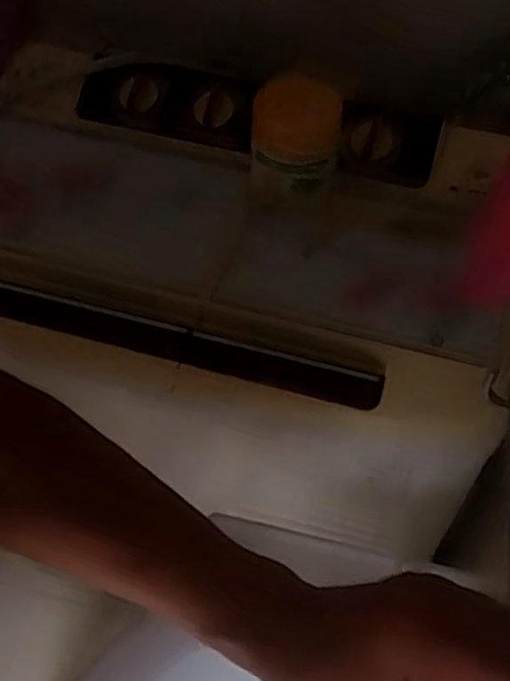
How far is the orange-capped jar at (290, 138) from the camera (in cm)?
89.1
